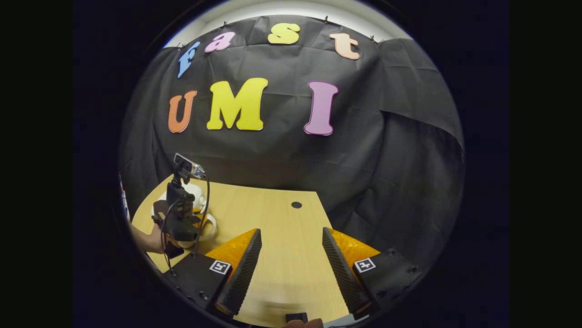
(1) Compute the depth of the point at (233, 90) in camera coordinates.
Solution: It's about 64.2 centimeters away.
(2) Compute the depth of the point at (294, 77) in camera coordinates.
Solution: It's about 62.2 centimeters away.
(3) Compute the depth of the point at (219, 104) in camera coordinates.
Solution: It's about 67.1 centimeters away.
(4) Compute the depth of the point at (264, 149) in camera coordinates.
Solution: It's about 78.7 centimeters away.
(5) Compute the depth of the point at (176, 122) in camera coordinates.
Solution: It's about 67.8 centimeters away.
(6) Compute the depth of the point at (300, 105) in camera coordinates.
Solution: It's about 68.9 centimeters away.
